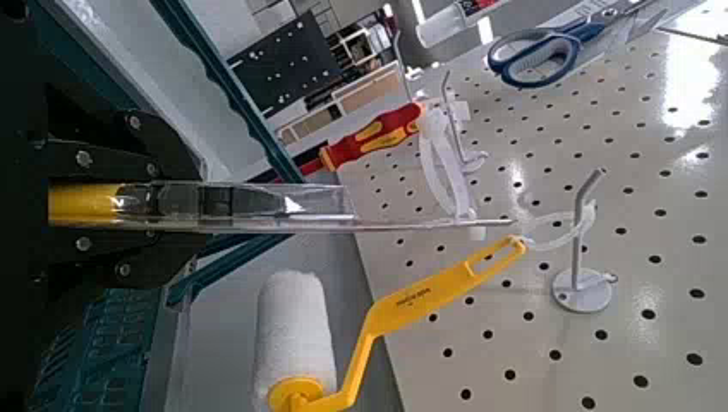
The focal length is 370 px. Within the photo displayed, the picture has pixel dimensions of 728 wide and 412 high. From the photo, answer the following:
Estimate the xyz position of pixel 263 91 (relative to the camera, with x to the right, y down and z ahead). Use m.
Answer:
(-1.201, -1.377, 4.365)

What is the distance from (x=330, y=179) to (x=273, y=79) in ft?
13.79

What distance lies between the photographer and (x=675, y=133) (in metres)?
0.30

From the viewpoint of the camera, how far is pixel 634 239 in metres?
0.25

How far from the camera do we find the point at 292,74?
14.262 ft

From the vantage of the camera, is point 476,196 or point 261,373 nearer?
point 261,373

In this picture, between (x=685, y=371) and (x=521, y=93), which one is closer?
(x=685, y=371)

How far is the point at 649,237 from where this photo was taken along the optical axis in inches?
9.67

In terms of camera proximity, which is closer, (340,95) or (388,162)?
(388,162)

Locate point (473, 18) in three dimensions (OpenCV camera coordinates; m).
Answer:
(0.129, -0.229, 0.443)

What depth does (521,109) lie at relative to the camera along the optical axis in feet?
1.34

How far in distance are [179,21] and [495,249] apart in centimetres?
19.5

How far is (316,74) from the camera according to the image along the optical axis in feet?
14.46

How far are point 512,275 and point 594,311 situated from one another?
0.06m

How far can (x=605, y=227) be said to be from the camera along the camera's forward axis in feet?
0.87

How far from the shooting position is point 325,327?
0.21m

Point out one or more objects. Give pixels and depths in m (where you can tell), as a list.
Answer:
- screwdriver (95, 203)
- crate (95, 364): 0.246 m

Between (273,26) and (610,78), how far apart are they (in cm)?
489.5
